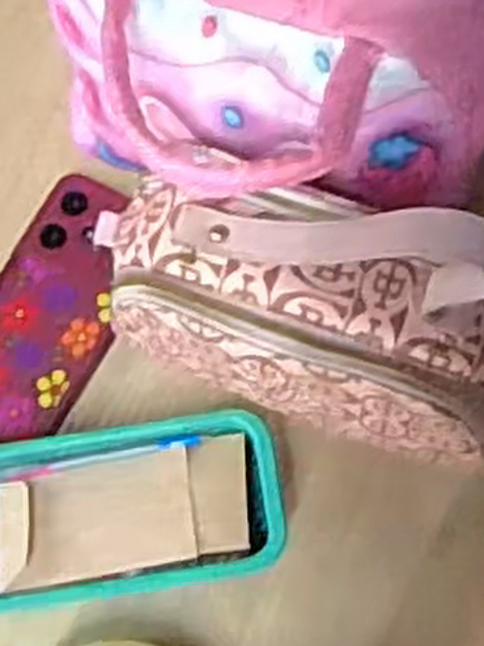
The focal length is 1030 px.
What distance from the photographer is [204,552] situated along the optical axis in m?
0.54

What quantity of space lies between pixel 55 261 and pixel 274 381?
8.05 inches

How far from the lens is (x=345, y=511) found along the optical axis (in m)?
0.59

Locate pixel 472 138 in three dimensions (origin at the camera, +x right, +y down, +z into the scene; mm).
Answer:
(109, -85, 503)

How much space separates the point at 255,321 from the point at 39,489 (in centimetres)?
17.9

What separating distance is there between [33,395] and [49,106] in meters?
0.19

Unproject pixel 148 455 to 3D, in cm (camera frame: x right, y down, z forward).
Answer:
(-5.1, 7.3, 55.8)

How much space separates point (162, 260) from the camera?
0.48 m

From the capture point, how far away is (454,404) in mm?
456

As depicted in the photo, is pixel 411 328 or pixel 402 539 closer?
pixel 411 328

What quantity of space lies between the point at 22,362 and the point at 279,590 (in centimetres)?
20.2

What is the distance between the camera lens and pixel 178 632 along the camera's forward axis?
564 mm

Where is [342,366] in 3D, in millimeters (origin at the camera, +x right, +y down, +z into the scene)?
(43, 20, 449)

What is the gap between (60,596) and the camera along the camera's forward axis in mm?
540

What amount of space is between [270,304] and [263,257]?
0.069 ft

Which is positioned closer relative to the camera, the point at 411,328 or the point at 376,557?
the point at 411,328

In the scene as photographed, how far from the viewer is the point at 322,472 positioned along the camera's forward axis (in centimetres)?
59.4

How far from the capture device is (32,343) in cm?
61.3

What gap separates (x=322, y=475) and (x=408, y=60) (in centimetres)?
24.1

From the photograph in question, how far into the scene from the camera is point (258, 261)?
46.3 cm
